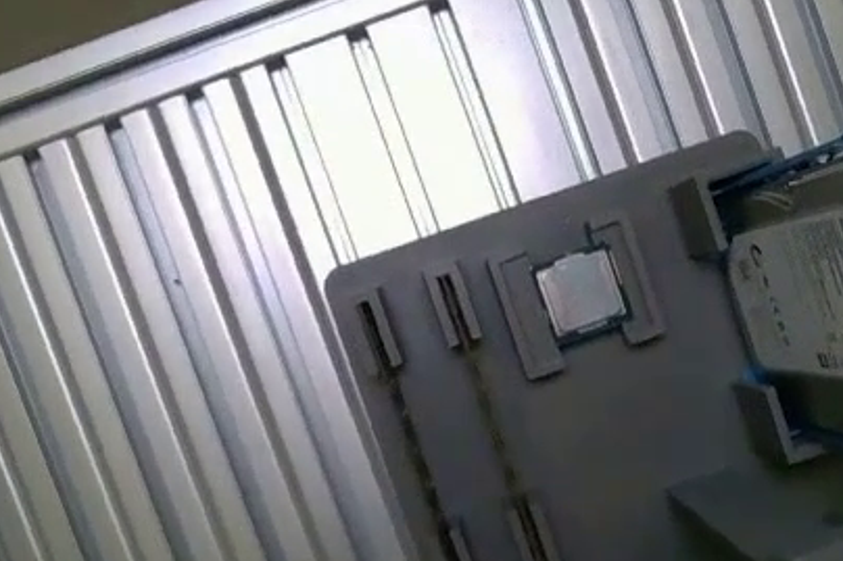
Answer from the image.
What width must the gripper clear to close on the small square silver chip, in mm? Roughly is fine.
33 mm.

